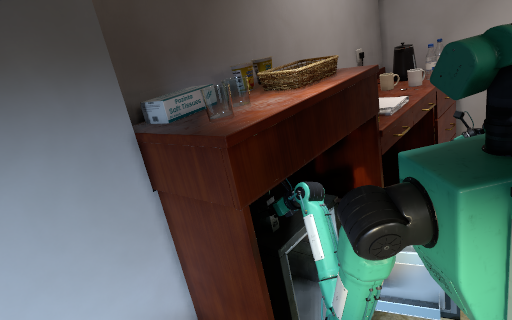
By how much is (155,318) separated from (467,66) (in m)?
1.103

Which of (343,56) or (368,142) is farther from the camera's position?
(343,56)

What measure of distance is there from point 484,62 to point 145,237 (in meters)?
0.968

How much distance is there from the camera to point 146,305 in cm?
111.2

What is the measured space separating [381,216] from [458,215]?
11.6cm

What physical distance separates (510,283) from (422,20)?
7.574 feet

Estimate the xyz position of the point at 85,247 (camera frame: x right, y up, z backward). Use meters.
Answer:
(-0.462, -0.237, -0.954)

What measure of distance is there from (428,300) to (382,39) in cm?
195.5

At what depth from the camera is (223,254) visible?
1003 mm

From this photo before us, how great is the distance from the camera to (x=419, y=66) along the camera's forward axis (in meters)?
2.539

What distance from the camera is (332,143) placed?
1173 millimetres

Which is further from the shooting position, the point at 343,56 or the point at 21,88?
the point at 343,56

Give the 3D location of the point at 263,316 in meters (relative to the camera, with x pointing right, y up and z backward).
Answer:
(0.021, -0.441, -0.992)

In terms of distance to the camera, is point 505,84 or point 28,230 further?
point 28,230

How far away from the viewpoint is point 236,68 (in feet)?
4.431

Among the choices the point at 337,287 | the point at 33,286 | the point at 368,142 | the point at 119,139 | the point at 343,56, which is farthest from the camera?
the point at 343,56

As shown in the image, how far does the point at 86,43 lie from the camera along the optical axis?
917 millimetres

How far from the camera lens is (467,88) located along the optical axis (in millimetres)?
570

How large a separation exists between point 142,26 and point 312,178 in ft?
3.424

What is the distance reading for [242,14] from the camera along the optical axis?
5.001 feet

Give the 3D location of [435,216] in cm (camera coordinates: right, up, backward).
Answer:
(30.8, -9.7, -60.4)

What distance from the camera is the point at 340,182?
1673 mm

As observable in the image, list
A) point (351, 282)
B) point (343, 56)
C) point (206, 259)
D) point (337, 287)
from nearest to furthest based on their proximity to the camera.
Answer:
point (351, 282)
point (337, 287)
point (206, 259)
point (343, 56)
